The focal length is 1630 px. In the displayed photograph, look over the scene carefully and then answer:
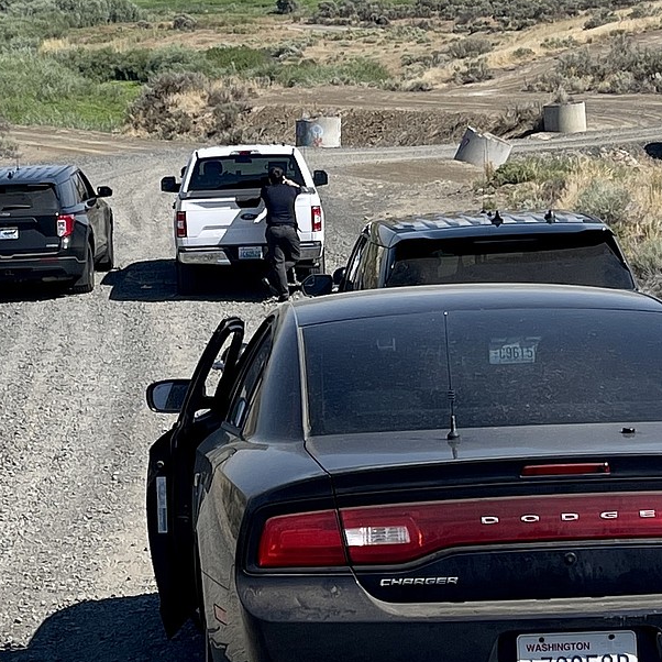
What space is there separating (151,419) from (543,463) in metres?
8.74

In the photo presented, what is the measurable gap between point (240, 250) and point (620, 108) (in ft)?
98.1

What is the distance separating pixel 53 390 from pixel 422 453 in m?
10.3

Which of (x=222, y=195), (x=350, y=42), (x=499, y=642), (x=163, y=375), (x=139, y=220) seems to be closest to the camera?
(x=499, y=642)

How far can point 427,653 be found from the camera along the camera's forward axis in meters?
4.37

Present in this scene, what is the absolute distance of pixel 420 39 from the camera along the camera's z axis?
2965 inches

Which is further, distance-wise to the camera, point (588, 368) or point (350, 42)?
point (350, 42)

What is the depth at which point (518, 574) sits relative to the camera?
439cm

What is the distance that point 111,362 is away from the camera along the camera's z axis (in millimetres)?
16002

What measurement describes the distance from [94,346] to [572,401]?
12.5 m

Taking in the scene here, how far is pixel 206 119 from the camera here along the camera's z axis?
166 feet

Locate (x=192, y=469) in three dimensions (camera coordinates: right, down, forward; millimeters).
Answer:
(-551, 551, 6494)

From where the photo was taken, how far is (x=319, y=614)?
4413mm

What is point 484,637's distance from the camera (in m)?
4.37

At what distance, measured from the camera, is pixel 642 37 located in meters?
63.5

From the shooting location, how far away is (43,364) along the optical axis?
16097 millimetres

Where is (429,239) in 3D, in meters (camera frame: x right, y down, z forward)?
(0.60, -0.56, 9.91)

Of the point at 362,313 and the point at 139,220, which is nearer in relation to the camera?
the point at 362,313

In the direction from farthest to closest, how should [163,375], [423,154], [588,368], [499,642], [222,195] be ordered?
[423,154] > [222,195] > [163,375] > [588,368] > [499,642]

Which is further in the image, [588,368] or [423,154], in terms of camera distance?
[423,154]

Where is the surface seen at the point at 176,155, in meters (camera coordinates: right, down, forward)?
(-4.03, -4.57, 42.61)

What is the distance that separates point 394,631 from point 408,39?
72424 millimetres

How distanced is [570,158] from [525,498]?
29532 millimetres
